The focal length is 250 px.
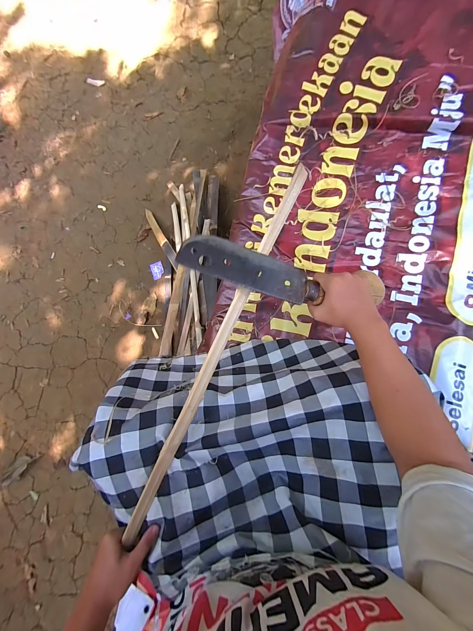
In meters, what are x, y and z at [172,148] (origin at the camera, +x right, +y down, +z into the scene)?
(-0.315, -0.828, 1.257)

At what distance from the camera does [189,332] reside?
0.936 metres

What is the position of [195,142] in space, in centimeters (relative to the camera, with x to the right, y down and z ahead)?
(-19.8, -84.4, 124.0)

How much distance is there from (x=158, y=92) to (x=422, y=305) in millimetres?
1553

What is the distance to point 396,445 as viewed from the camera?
351mm

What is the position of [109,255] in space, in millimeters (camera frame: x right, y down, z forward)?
(-623, -296, 1247)

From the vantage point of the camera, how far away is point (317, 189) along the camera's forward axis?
0.662 meters

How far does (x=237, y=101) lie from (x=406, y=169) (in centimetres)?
101.0

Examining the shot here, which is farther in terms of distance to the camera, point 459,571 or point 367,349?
point 367,349

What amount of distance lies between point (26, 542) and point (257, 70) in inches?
96.17

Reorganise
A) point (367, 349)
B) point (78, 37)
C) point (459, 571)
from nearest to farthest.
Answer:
point (459, 571) < point (367, 349) < point (78, 37)

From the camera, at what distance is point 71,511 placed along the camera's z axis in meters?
1.108

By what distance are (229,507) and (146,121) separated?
1.627 meters

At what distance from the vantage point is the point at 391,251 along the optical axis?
24.01 inches

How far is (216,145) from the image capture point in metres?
1.222

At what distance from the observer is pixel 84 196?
4.274 ft

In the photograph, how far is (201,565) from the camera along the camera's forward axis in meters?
0.375

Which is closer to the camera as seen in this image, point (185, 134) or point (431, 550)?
point (431, 550)

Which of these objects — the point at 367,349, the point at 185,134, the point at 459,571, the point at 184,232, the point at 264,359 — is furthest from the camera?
the point at 185,134

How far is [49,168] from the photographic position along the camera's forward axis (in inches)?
52.49

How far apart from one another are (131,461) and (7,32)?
249.4cm

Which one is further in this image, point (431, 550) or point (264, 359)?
point (264, 359)

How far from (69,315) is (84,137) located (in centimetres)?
93.0
